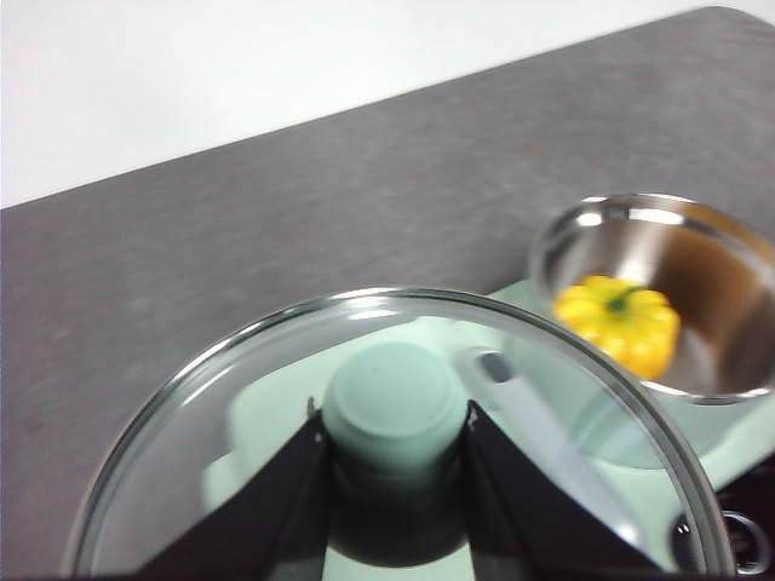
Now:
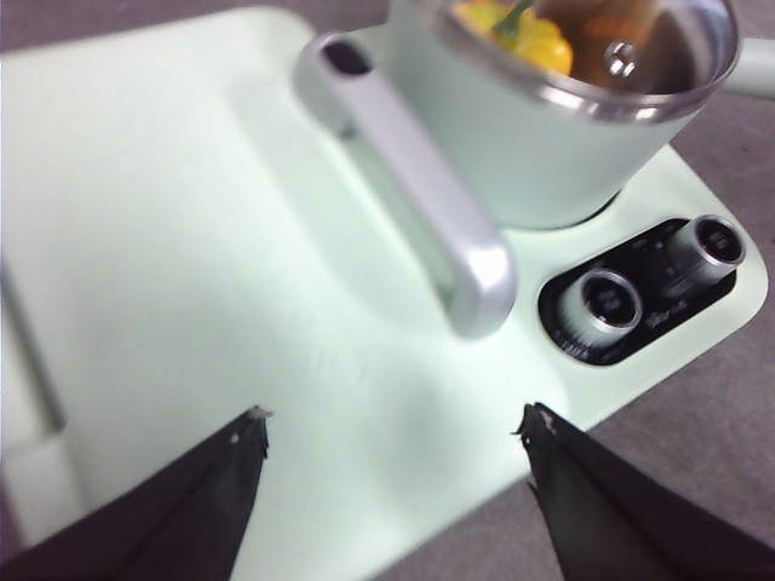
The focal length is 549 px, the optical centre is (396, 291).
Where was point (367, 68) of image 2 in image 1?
[511, 375]
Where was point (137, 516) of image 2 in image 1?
on the gripper
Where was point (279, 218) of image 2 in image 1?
hidden
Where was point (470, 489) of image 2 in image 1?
out of view
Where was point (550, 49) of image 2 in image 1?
[654, 318]
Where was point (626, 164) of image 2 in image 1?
[738, 420]
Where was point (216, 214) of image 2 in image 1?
hidden
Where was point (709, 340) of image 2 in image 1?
out of view
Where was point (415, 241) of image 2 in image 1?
hidden
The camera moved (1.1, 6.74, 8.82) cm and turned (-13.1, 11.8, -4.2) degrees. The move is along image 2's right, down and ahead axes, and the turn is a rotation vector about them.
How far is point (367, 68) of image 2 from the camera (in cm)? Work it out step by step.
In image 1: (511, 375)
Lens distortion: small
Corrected for the turn = (511, 375) rotated by (13.1, -11.8, 4.2) degrees = (394, 252)
Disparity in y = 252 - 68 = 184 px
Pixels from centre = 252 - 291 = -39 px
Depth = (focal length * move down - pixels from centre * move ahead) / disparity = (549 * 6.74 - (-39) * 8.82) / 184 = (3700.26 - (-343.98)) / 184 = 4044.24 / 184 = 22.0 cm
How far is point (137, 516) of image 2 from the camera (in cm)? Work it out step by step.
In image 1: it moves with the camera, so can't triangulate
Depth by eye ~ 8.0 cm
